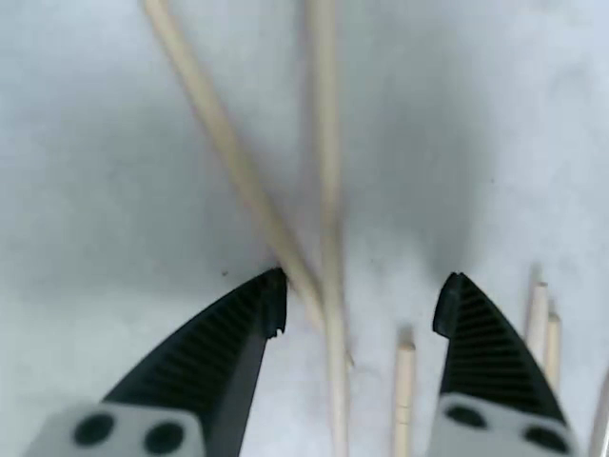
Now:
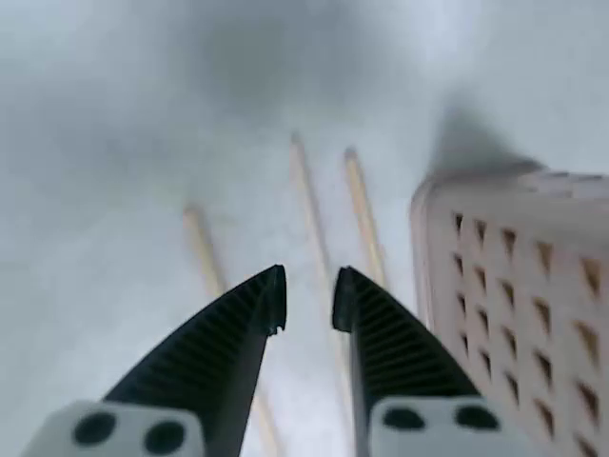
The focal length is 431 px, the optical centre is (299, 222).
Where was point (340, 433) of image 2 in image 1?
out of view
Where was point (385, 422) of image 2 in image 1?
on the gripper
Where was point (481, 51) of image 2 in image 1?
out of view
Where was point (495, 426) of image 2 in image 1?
on the gripper
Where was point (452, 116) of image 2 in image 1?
out of view
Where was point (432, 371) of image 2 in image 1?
on the gripper
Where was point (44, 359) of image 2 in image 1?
out of view
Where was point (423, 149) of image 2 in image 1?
out of view
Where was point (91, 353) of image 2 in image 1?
out of view
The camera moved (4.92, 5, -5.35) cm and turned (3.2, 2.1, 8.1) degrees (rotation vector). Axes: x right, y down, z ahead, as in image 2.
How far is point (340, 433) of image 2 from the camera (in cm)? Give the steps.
Match in image 1: out of view, so can't triangulate
Estimated depth: about 21.8 cm
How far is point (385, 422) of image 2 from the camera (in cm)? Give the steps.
Match in image 1: it moves with the camera, so can't triangulate
Estimated depth: about 7.7 cm
